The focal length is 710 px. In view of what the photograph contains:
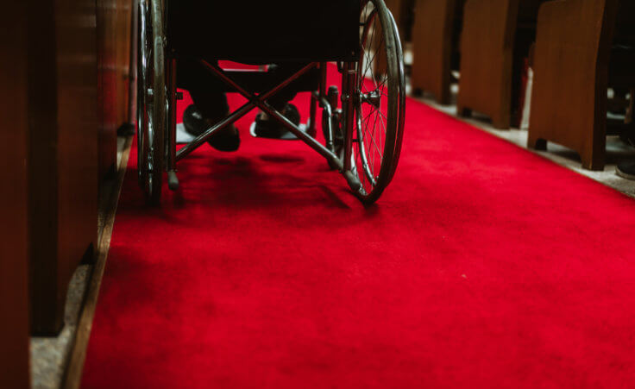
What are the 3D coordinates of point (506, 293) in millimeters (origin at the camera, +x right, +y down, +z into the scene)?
(344, 181, 1290)

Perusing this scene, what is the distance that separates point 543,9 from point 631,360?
2001 millimetres

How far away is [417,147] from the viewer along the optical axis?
2.72m

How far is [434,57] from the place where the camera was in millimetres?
4234

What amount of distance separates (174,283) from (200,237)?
27cm

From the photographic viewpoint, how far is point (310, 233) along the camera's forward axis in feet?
5.23

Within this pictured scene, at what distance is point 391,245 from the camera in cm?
153

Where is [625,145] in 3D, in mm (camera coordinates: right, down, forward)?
(1286, -205, 2945)

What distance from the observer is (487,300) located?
125 centimetres

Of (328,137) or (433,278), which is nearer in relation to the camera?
(433,278)

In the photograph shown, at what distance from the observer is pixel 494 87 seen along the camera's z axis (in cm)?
331

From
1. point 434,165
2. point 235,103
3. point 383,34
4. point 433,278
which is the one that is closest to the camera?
point 433,278

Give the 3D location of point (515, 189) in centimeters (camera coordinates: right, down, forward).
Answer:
(59, -2, 209)

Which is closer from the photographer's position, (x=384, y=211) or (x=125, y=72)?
(x=384, y=211)

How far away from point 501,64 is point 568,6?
2.21ft

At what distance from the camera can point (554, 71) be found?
106 inches

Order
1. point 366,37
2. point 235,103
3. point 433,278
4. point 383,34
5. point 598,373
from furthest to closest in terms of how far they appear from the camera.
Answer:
point 235,103
point 366,37
point 383,34
point 433,278
point 598,373

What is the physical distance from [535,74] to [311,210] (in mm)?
1495

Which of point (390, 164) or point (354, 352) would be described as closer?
point (354, 352)

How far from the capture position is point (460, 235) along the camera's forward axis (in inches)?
63.8

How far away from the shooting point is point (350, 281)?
1.31 meters

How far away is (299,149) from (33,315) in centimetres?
164

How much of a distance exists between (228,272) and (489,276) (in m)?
0.50
